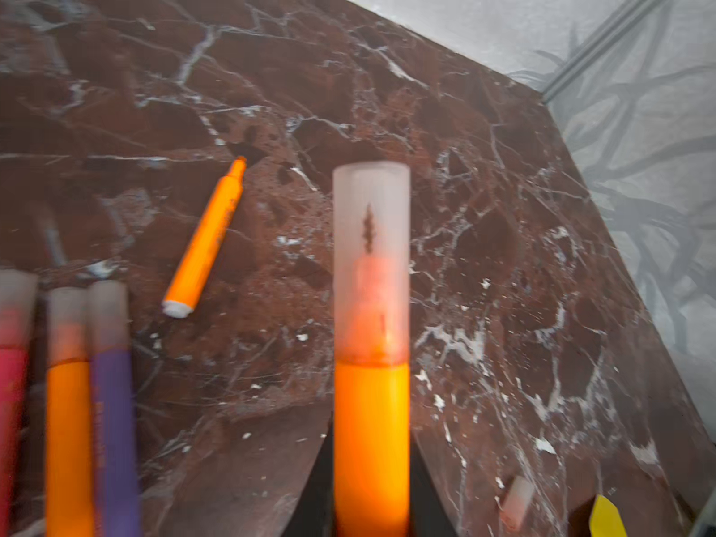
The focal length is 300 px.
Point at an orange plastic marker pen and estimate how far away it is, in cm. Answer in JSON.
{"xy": [195, 265], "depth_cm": 18.7}
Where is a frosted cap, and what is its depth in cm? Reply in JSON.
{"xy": [67, 299], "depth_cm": 15.3}
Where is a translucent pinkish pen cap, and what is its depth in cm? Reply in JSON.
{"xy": [106, 295], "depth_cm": 16.2}
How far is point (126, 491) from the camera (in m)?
0.14
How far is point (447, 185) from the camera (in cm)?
37.2
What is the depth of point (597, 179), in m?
0.65
